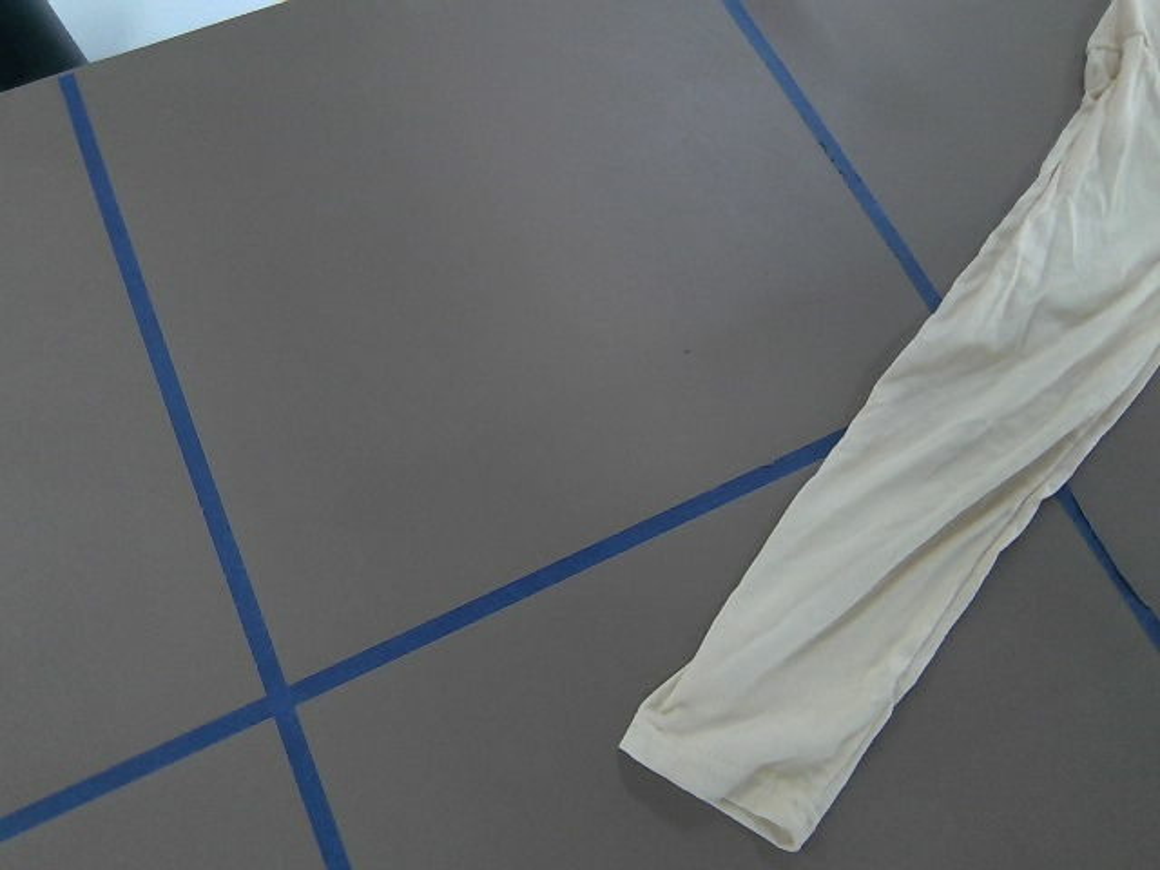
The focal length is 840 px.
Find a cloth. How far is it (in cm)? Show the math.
Pixel: (1037, 352)
Edge pixels: (886, 372), (1058, 487)
Apparent size = sqrt((1058 - 886)^2 + (487 - 372)^2) = 207 px
Physical size: about 10.5 cm
Depth = focal length * physical size / apparent size = 840 * 10.5 / 207 = 42.6 cm
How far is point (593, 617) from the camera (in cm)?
41.3
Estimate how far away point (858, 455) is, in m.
0.440
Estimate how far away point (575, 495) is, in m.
0.433
